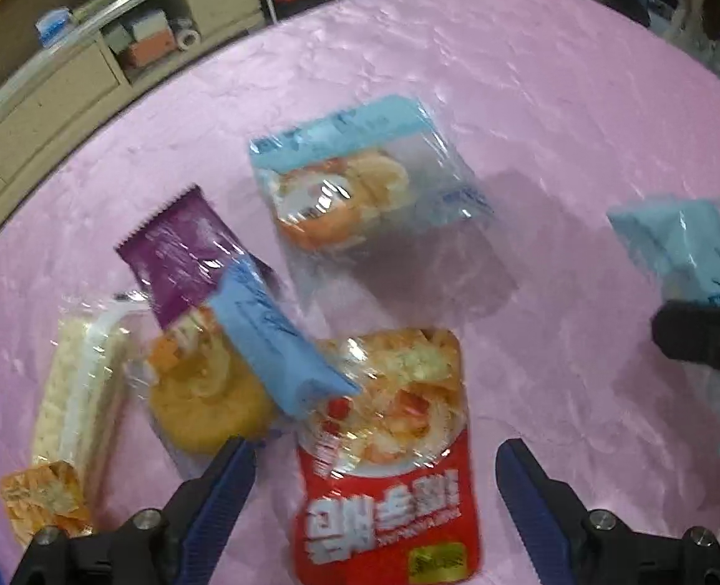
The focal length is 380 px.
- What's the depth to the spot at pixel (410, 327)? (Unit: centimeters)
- 12.9 centimeters
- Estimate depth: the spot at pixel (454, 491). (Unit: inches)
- 3.9 inches
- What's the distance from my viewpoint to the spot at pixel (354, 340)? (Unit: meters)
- 0.125 meters
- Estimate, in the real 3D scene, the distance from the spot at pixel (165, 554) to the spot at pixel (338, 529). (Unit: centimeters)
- 5.5 centimeters
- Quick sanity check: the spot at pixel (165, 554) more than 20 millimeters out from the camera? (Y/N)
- Y
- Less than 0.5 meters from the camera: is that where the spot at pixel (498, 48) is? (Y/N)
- Y
